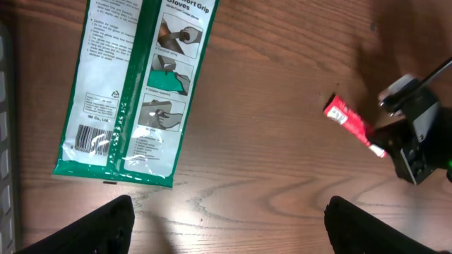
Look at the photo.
Query: lateral offset of the glove packet at <134, 85> from the gripper fingers, in millimetres? Answer in JSON. Count right as positive.
Result: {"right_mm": -108}
Query: The red packet at <353, 125> sideways from the fingers: how far, in millimetres? Answer in JSON. Count right as positive.
Result: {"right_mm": 211}
Query: The barcode, relative to the gripper: left side or right side? Answer in JSON.
Result: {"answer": "left"}
Query: What's the along-axis gap between the gripper tips and the barcode, in millimetres? Answer in JSON.
Result: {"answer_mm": 161}
Query: If the end effector travels 640 mm straight along where it's pointed, does it stop short of the red packet at <353, 125>? Answer in JSON.
Result: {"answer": false}
